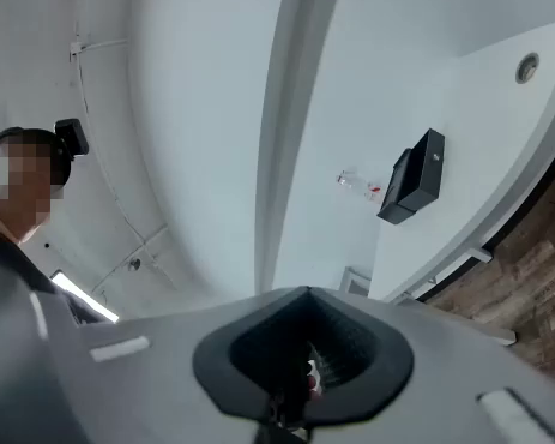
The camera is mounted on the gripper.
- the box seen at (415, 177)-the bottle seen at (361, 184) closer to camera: The box.
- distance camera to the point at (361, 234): 105.5 centimetres.
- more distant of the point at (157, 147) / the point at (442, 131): The point at (157, 147).
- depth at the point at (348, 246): 117.4 centimetres.
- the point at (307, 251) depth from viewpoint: 144.2 centimetres.
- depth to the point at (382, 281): 49.1 centimetres.
